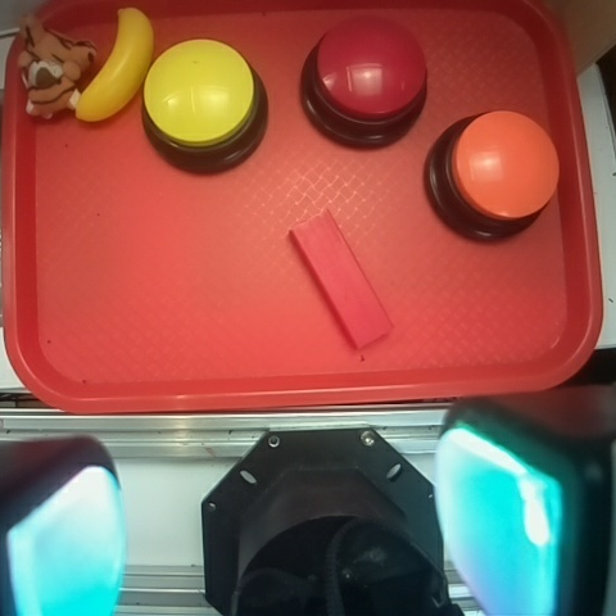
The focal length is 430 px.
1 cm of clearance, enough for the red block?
No
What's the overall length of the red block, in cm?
9.1 cm
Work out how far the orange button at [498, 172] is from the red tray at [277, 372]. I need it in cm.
19.1 cm
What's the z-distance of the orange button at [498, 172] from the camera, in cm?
25.8 cm
